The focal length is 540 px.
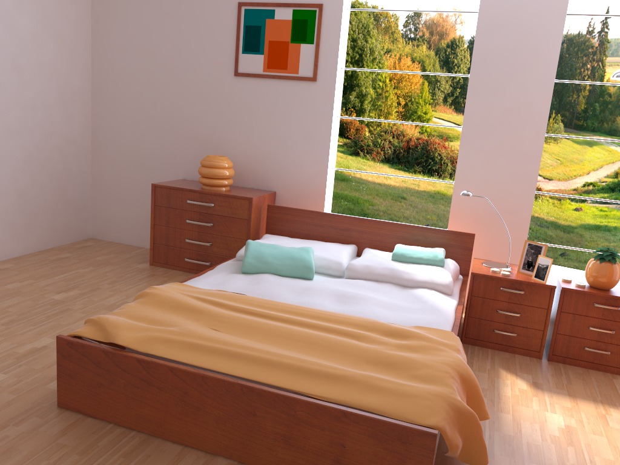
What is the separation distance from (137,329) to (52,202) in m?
2.60

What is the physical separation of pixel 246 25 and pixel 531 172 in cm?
224

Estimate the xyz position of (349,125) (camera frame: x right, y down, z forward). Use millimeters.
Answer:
(421, -1159, 5788)

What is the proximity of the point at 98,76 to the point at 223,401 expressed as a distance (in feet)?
11.3

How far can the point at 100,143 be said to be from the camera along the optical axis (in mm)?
4488

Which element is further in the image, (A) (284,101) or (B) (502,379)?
(A) (284,101)

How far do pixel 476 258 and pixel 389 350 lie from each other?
1.47 metres

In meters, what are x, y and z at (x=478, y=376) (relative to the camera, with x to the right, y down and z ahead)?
(0.84, 0.72, 2.68)

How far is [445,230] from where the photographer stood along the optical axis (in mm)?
3439

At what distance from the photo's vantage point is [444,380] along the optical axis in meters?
1.87

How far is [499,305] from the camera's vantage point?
2.98 metres

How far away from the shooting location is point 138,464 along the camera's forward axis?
1.81 meters

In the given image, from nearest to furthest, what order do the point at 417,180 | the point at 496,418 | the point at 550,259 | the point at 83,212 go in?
1. the point at 496,418
2. the point at 550,259
3. the point at 83,212
4. the point at 417,180

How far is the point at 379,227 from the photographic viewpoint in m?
3.58

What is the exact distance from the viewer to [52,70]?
4.02 metres

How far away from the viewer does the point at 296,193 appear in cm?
400

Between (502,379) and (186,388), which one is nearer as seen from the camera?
(186,388)

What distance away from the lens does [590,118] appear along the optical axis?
5.01 m

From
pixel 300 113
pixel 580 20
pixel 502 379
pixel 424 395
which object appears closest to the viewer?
pixel 424 395

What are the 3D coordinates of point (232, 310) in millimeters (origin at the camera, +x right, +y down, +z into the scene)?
(-338, 343, 2351)

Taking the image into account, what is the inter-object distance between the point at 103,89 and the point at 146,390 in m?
3.20

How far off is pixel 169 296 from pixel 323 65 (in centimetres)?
212

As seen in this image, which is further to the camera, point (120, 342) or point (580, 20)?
point (580, 20)
